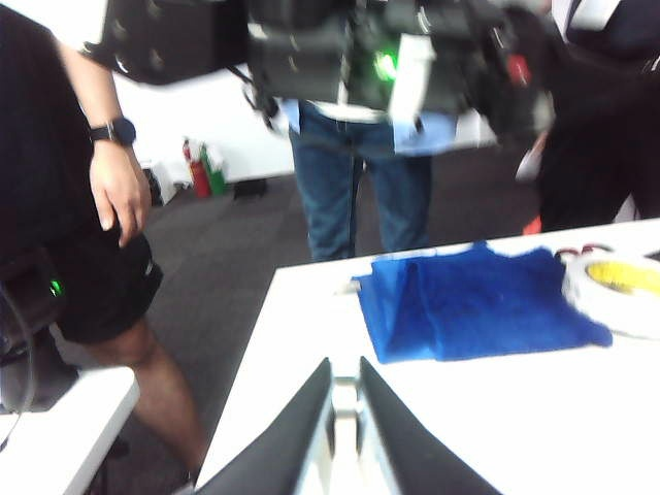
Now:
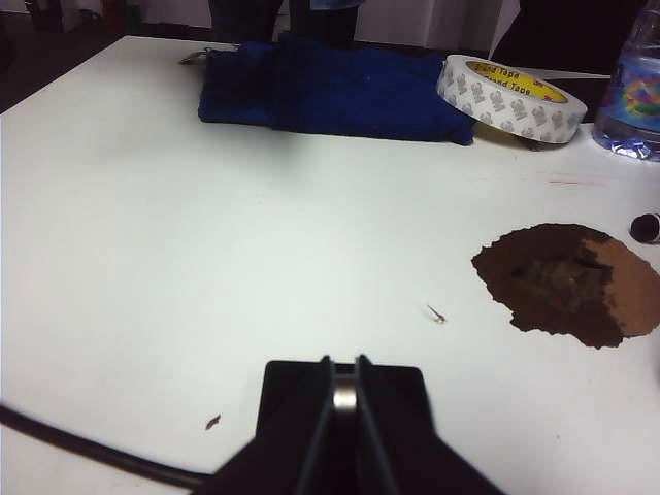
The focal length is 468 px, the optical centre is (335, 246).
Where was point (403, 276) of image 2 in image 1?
out of view
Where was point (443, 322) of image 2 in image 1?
out of view
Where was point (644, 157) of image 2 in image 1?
out of view
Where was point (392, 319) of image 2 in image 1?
out of view
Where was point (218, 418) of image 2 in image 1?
out of view
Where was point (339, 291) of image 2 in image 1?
out of view
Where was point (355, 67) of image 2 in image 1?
[485, 282]
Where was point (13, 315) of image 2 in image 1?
out of view
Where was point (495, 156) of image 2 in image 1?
[639, 353]
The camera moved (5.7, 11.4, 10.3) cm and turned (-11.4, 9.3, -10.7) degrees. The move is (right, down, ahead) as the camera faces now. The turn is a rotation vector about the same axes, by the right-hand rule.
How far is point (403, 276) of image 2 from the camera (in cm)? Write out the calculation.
Match in image 1: out of view, so can't triangulate
Depth by eye ≈ 23.0 cm
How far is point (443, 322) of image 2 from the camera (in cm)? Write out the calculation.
Match in image 1: out of view, so can't triangulate
Depth by eye ≈ 20.9 cm
